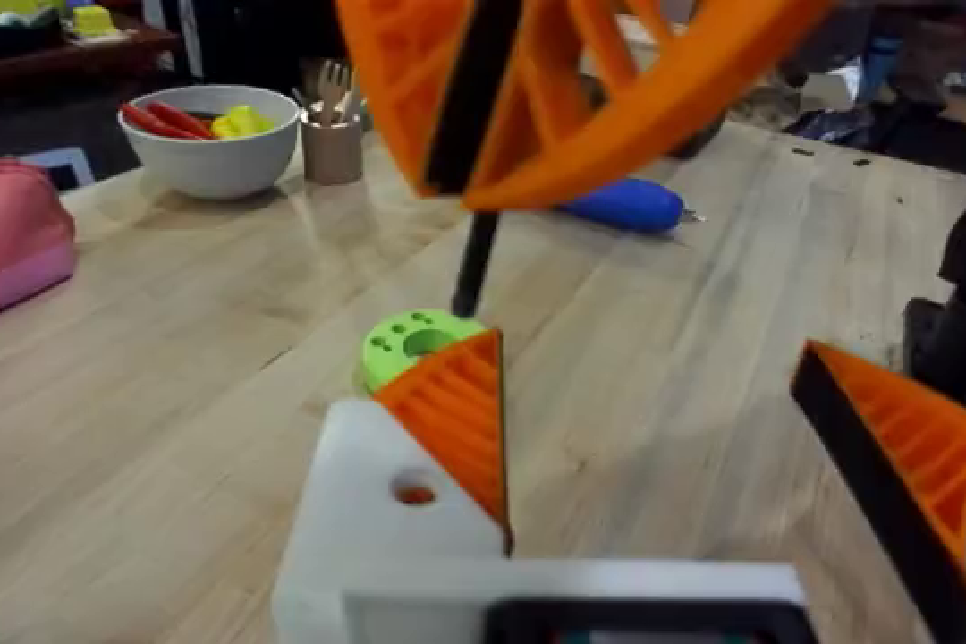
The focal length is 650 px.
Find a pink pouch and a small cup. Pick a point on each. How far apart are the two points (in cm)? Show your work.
Pink pouch: at (4, 256), depth ≈ 44.1 cm
Small cup: at (333, 151), depth ≈ 63.0 cm
Gap in the image plane ≈ 21.4 cm
Depth gap = 63.0 - 44.1 = 18.9 cm
Total distance = sqrt(gap in the image plane^2 + depth gap^2) = sqrt(21.4^2 + 18.9^2) = 28.6 cm
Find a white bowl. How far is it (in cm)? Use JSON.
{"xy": [226, 169], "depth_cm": 55.6}
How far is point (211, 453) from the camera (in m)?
0.362
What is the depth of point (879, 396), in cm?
14.3
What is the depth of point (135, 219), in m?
0.566
